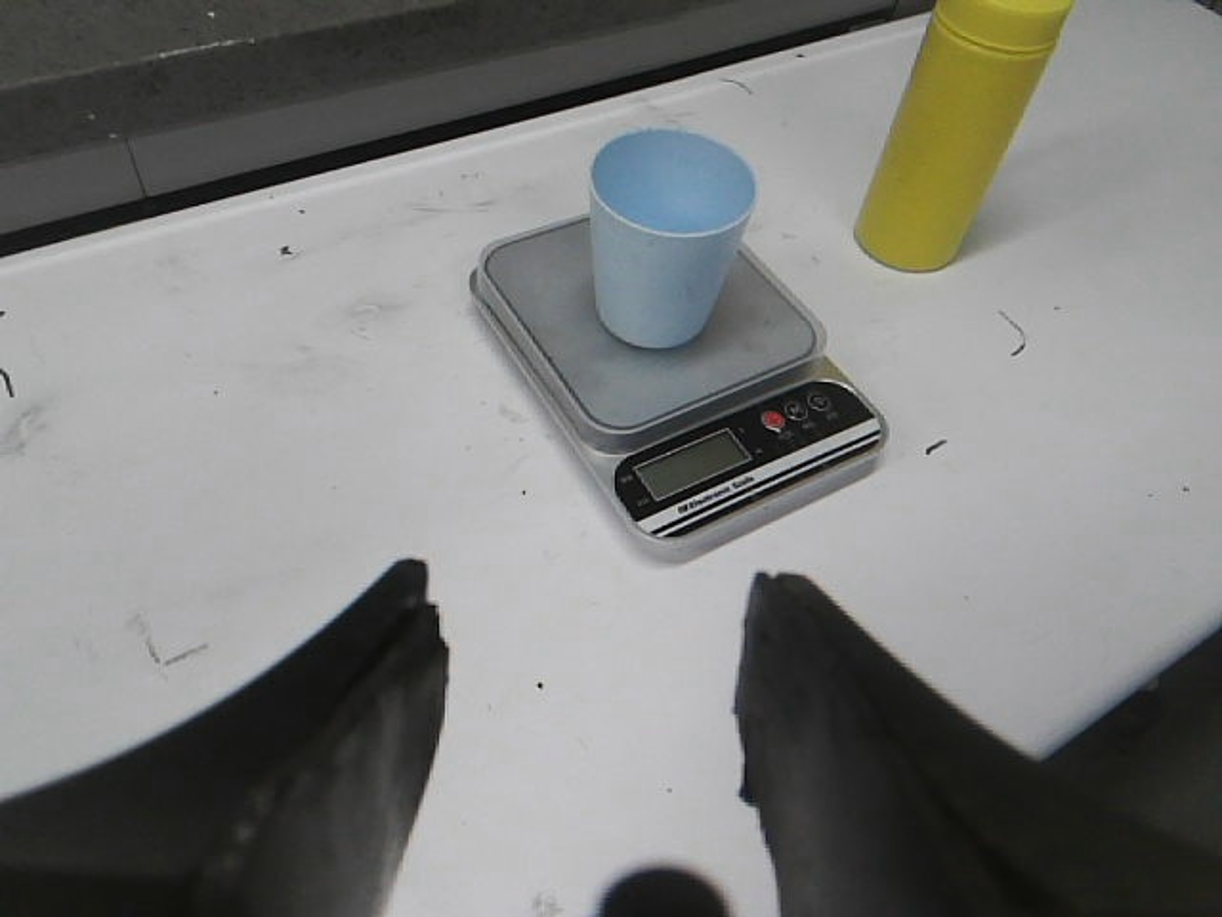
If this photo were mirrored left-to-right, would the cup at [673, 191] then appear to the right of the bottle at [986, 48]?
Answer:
Yes
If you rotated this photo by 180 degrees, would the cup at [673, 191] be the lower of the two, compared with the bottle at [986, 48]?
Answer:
No
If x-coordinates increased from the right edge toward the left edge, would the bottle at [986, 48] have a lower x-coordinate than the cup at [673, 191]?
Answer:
Yes
